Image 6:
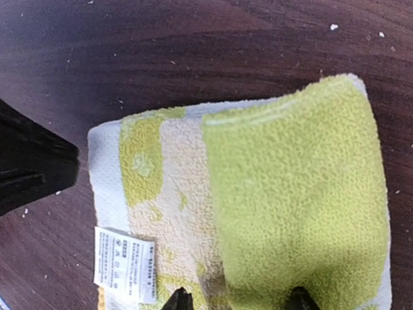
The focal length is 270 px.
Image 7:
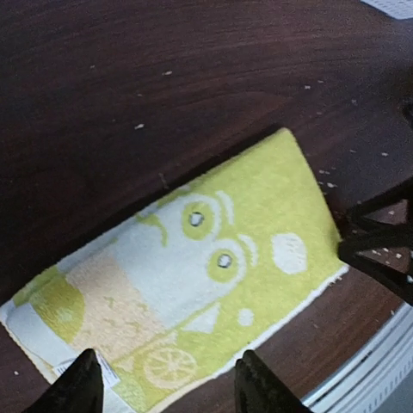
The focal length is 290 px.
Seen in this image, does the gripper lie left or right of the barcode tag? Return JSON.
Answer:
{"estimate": "right"}
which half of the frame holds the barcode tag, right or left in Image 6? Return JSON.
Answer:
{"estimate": "left"}
